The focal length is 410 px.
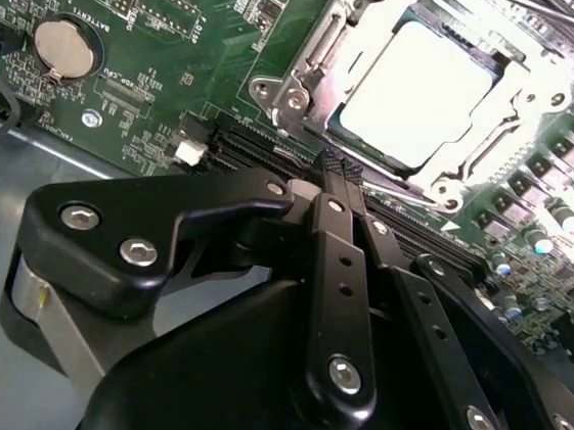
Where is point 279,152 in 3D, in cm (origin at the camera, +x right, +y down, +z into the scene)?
(-0.3, -2.5, 16.3)

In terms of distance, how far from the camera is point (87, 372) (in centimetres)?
6.6

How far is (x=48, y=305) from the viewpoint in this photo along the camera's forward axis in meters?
0.072

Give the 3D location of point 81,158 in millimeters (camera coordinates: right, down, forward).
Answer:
(-85, -23, 169)

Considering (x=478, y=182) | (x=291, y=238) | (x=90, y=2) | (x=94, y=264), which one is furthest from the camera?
(x=478, y=182)

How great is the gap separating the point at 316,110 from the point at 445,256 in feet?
0.314

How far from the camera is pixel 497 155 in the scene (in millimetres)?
157

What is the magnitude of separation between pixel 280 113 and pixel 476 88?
0.070 m

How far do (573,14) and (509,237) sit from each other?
9.4 centimetres

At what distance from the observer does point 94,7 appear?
0.454ft

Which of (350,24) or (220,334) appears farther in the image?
(350,24)

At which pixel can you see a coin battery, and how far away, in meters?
[65, 46], 0.141 meters

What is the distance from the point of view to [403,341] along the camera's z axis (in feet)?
0.269

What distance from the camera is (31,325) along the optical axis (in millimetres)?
79

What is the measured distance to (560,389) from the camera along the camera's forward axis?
0.281 feet

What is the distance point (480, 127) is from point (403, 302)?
0.091 m

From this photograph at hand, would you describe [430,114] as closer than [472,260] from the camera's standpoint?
Yes

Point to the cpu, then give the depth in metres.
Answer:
(426,90), 0.138 metres

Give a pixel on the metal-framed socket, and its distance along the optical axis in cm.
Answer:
(302, 86), 14.3 cm

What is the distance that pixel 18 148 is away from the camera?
0.158 metres
